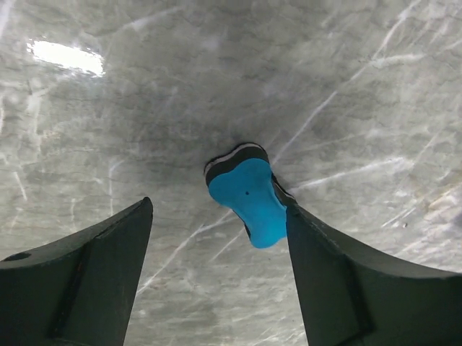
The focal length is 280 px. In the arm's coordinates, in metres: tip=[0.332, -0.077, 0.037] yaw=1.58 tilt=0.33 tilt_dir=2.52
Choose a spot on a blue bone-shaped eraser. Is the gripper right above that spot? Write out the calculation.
Blue bone-shaped eraser: at (249, 198)
Spot straight below the gripper: (216, 198)
Offset right in the picture ≈ 0.019 m
Offset up in the picture ≈ -0.002 m
Picture right, in the arm's axes = (cos(yaw), sin(yaw)) = (cos(1.58), sin(1.58)) = (-0.009, 1.000)
Picture up, in the arm's axes = (-sin(yaw), cos(yaw)) = (-1.000, -0.009)
Move = offset right × picture right + offset up × picture up = 0.019 × (-0.009, 1.000) + (-0.002) × (-1.000, -0.009) = (0.002, 0.019) m
Goal = tip + move = (0.332, -0.077) + (0.002, 0.019) = (0.334, -0.058) m
Distance to move = √(0.002² + 0.019²) = 0.019 m
Lined up (within 0.02 m)? 0.019 < 0.02, so yes
